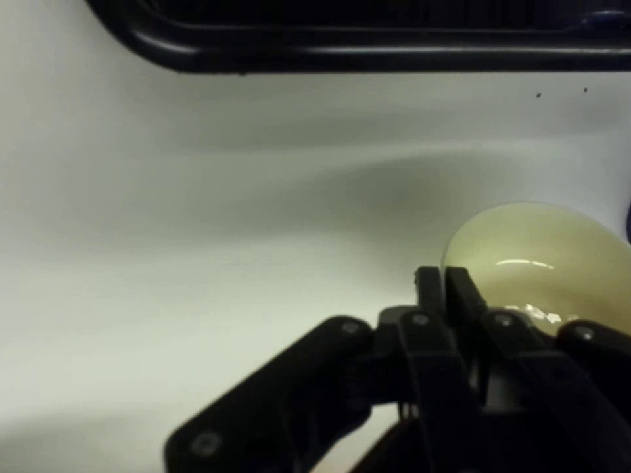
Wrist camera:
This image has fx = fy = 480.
Quick one: depth of the bowl seen at [556, 263]?
Options: 180 mm | 82 mm
Answer: 180 mm
i need the depth for the point at [507, 194]
Options: 705 mm | 392 mm | 217 mm
Answer: 217 mm
For the point at [39, 410] and the point at [520, 349], whose distance to the camera is larger?
Options: the point at [39, 410] | the point at [520, 349]
Answer: the point at [39, 410]
